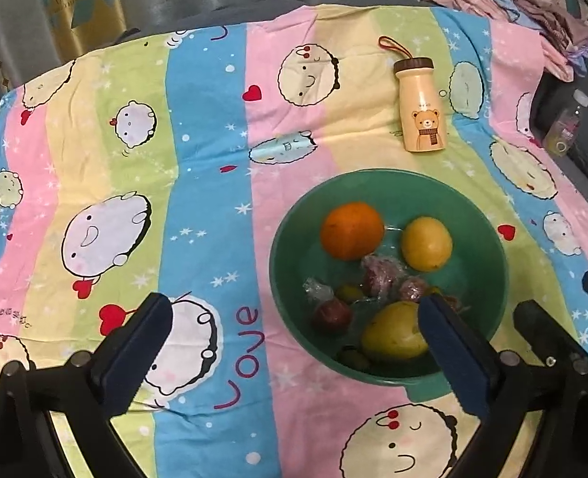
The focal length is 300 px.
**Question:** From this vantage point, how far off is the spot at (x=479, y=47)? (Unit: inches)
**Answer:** 14.6

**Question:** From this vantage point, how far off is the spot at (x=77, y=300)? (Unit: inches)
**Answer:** 11.8

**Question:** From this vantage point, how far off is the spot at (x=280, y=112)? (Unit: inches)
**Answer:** 15.6

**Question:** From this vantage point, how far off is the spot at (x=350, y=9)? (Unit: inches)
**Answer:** 13.1

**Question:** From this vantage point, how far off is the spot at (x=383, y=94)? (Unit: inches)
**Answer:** 15.8

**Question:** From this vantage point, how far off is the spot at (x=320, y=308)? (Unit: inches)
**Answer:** 10.4

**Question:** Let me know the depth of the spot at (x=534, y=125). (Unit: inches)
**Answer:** 18.4

